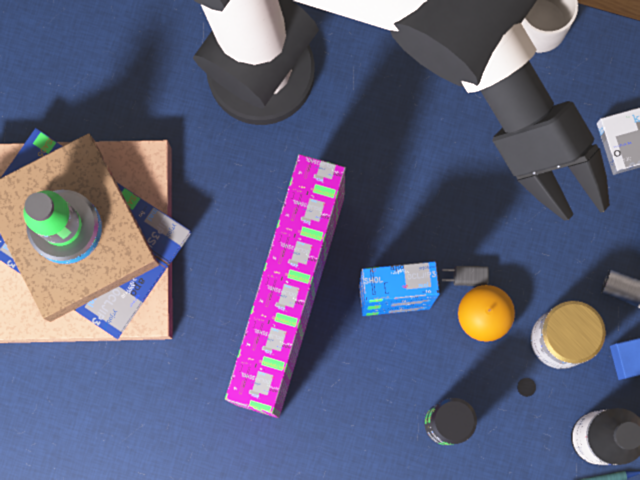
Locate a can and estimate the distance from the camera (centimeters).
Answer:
(450, 421), 166.6 centimeters

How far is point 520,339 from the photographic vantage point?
5.948 feet

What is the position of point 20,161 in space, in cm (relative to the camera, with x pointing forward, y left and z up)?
(178.8, 37.1, 9.7)

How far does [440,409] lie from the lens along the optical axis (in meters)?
1.67

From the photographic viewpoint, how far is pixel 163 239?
5.815 ft

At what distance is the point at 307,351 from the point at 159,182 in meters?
0.28

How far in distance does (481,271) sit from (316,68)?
34.0 centimetres

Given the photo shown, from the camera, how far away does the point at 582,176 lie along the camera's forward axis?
1440 mm

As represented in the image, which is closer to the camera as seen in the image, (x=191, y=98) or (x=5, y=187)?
(x=5, y=187)

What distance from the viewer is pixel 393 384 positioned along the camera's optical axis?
5.926ft

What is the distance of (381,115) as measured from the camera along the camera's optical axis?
6.094ft

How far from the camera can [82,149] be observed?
5.718ft

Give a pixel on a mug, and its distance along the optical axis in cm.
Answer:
(549, 22), 187.0 cm

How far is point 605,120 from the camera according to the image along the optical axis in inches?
71.82

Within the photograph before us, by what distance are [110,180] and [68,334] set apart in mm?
199

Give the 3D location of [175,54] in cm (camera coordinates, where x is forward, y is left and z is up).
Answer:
(187.2, 18.7, 24.1)

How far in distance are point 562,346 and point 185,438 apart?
1.573 ft

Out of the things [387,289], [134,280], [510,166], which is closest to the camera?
[510,166]

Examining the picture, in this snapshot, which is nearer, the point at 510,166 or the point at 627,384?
the point at 510,166
